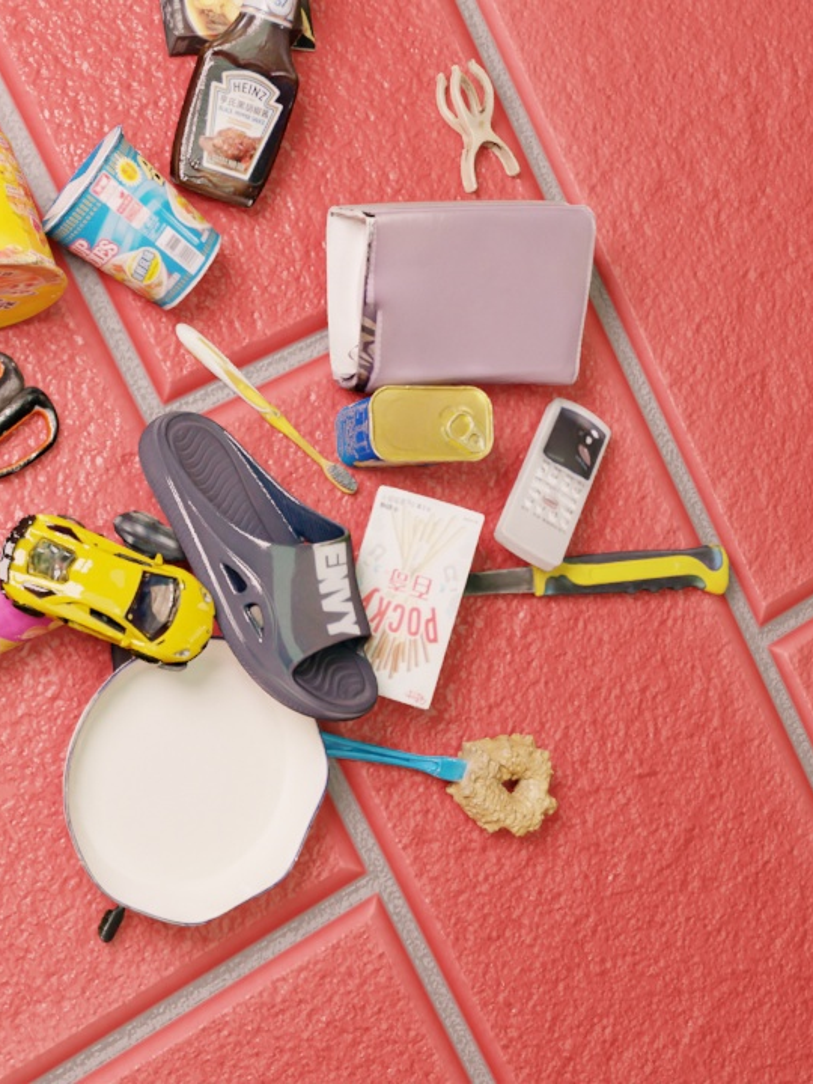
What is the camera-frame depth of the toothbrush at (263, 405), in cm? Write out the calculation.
Edge pixels: (176, 325), (356, 492)
Actual size across the view ~ 19.1 cm
Size in pixels = sqrt((356 - 176)**2 + (492 - 325)**2) = 246 px
Focal length ~ 1380 px
Depth = focal length * actual size / size in pixels = 1380 * 19.1 / 246 = 107.1 cm
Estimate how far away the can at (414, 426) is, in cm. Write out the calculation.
Edge pixels: (334, 430), (494, 421)
Actual size across the view ~ 12.4 cm
Size in pixels = sqrt((494 - 334)**2 + (430 - 421)**2) = 160 px
Depth = focal length * actual size / size in pixels = 1380 * 12.4 / 160 = 107.0 cm
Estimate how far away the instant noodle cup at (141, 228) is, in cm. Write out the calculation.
Edge pixels: (73, 174), (204, 273)
Actual size across the view ~ 12.0 cm
Size in pixels = sqrt((204 - 73)**2 + (273 - 174)**2) = 164 px
Depth = focal length * actual size / size in pixels = 1380 * 12.0 / 164 = 101.0 cm
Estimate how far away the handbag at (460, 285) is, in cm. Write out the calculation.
Edge pixels: (326, 298), (587, 298)
Actual size across the view ~ 20.5 cm
Size in pixels = 587 - 326 = 261 px
Depth = focal length * actual size / size in pixels = 1380 * 20.5 / 261 = 108.4 cm
